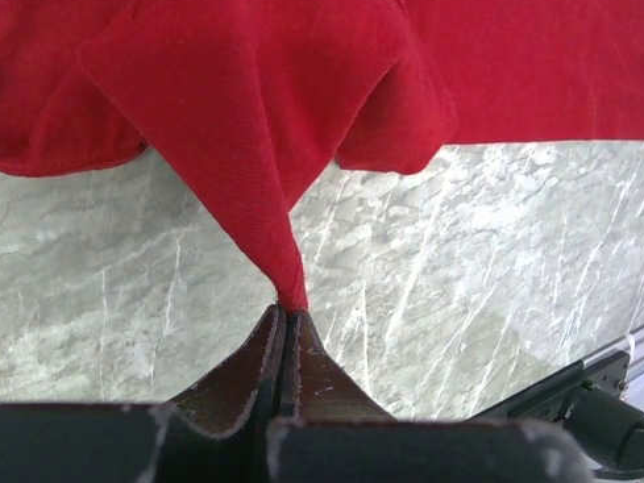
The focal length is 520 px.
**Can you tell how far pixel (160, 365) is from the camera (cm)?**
About 24.2 cm.

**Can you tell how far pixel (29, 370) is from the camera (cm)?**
About 20.7 cm.

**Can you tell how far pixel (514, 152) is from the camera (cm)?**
About 35.2 cm.

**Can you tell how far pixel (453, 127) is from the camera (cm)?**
About 30.1 cm.

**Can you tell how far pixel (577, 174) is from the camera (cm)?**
About 40.6 cm.

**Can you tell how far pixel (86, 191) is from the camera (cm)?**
About 20.2 cm.

